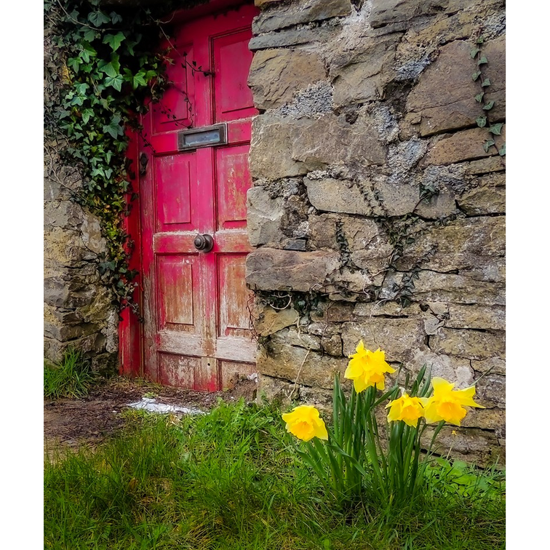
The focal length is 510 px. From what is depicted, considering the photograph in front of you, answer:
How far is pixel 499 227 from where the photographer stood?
1.97 meters

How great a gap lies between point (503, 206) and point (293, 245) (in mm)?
909

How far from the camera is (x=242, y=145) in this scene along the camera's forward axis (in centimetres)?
301

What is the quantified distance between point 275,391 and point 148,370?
51.4 inches

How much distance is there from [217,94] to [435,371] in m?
2.05

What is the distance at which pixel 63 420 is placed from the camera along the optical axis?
9.02 ft

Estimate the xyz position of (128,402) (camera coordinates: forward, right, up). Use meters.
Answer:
(3.04, -0.87, -0.75)

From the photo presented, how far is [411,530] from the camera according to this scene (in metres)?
1.61

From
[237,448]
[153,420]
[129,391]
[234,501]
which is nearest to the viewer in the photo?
[234,501]

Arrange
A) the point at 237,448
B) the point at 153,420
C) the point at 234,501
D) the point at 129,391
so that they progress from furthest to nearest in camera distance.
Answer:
the point at 129,391 → the point at 153,420 → the point at 237,448 → the point at 234,501

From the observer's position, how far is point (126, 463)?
1989 millimetres

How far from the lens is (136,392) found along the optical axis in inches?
127

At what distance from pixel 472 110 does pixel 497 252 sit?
56 centimetres

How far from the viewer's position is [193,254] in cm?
325

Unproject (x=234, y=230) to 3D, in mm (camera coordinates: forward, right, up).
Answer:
(3045, -240, 262)

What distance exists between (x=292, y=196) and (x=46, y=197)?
1772 millimetres

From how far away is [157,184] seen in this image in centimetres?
340

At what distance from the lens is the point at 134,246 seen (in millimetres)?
3499

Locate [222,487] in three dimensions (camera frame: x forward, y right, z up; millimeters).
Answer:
(1784, -183, -735)

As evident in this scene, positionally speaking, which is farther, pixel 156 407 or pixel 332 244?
pixel 156 407

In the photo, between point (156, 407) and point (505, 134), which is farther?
point (156, 407)

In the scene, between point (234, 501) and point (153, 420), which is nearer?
point (234, 501)

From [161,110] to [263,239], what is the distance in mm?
1421
